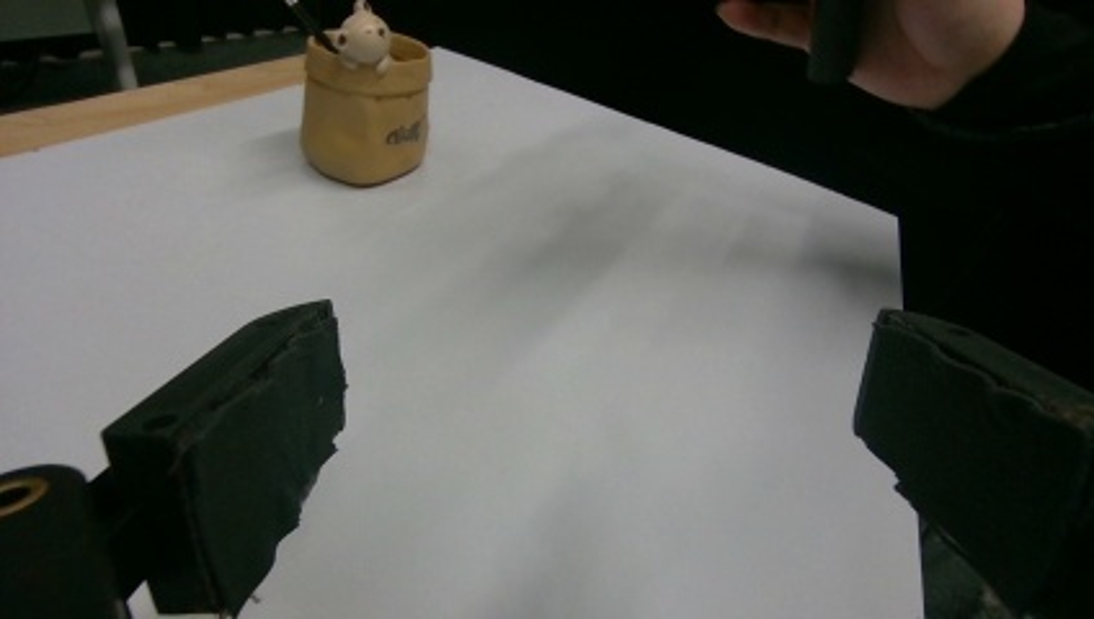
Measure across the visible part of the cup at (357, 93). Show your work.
True size ≈ 7.3 cm
Edges: (305, 90), (426, 98)
Size in pixels = √((426 − 305)² + (98 − 90)²) = 121 px
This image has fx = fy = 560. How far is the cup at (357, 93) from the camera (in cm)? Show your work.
Depth = focal length × true size ÷ size in pixels = 560 × 7.3 ÷ 121 = 33.8 cm
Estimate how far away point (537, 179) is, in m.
0.425
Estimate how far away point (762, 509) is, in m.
0.234
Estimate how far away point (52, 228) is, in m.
0.278
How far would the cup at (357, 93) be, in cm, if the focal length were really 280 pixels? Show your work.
Depth = focal length × true size ÷ size in pixels = 280 × 7.3 ÷ 121 = 16.9 cm
